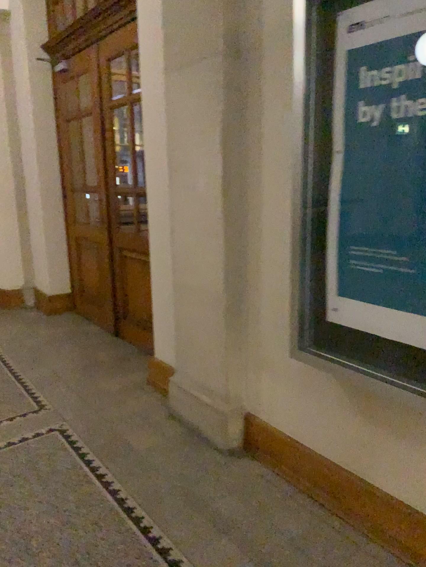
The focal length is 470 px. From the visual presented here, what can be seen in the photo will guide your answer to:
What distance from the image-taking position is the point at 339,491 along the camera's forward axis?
2.12 metres

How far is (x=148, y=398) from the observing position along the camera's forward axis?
10.8 feet

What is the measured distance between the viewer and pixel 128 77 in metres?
3.82

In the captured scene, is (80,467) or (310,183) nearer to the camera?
(310,183)

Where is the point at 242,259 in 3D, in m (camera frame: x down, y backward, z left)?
(-0.09, -2.41, -0.15)

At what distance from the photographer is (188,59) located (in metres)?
2.43

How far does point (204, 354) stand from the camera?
271cm

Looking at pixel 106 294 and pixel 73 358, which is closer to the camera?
pixel 73 358

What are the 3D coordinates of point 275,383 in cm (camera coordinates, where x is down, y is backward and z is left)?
(55, -244, -32)

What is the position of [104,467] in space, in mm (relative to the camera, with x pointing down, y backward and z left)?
(1008, -2506, 571)

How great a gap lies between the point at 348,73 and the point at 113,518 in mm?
2112

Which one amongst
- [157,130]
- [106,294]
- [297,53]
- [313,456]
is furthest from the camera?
[106,294]

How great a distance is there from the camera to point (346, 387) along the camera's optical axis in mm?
2037

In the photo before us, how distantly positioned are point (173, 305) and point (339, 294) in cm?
143

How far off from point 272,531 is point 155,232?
1.93m

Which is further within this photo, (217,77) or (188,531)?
(217,77)

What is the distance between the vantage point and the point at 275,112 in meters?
2.20

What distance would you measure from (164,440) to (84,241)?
275cm

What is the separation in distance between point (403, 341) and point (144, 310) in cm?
271

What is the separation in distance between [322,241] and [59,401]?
2.23 m

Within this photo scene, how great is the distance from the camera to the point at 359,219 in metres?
1.78

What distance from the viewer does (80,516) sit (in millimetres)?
2158

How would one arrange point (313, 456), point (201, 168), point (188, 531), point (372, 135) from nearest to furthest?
1. point (372, 135)
2. point (188, 531)
3. point (313, 456)
4. point (201, 168)
